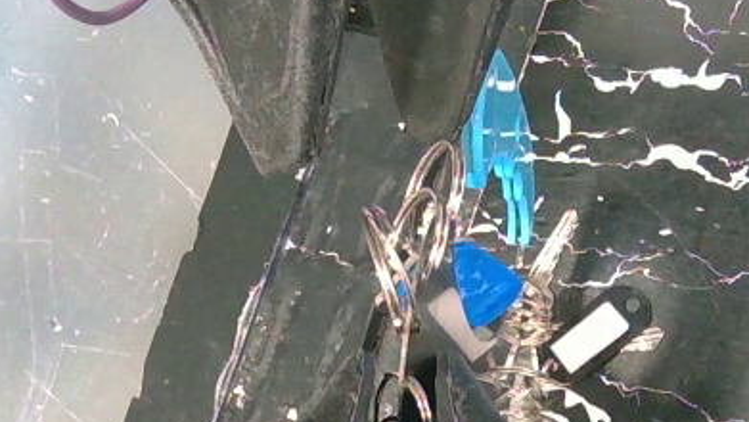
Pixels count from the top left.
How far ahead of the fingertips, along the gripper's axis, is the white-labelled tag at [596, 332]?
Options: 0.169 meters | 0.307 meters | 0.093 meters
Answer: 0.093 meters
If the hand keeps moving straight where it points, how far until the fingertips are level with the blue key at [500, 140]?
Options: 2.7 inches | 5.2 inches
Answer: 2.7 inches
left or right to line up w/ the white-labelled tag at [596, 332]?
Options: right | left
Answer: right
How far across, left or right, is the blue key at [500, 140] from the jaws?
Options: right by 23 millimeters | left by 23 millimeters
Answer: right by 23 millimeters
